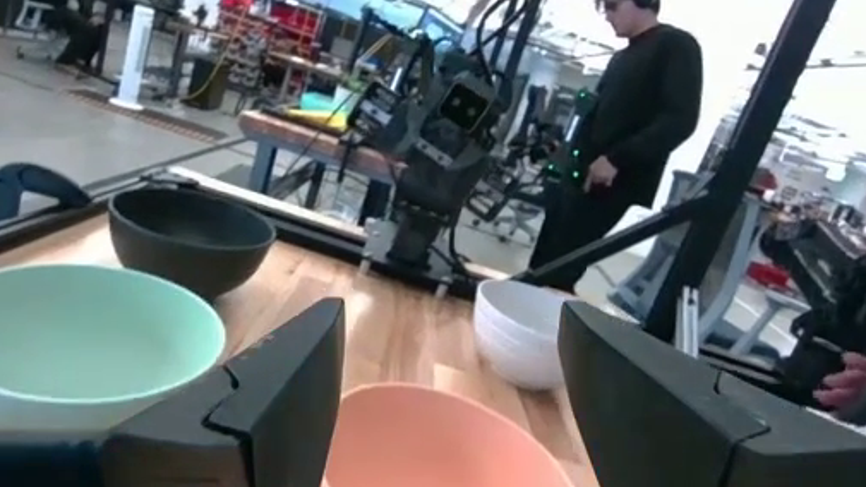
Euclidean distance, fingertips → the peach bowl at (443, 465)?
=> Around 274 mm to the peach bowl at (443, 465).
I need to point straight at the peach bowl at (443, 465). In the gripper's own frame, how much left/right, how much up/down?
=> It's 9 mm to the right and 204 mm down in the gripper's frame.
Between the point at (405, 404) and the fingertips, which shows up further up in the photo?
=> The fingertips are further up in the photo.
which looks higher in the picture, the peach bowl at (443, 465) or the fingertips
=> In the picture, the fingertips appear higher than the peach bowl at (443, 465).
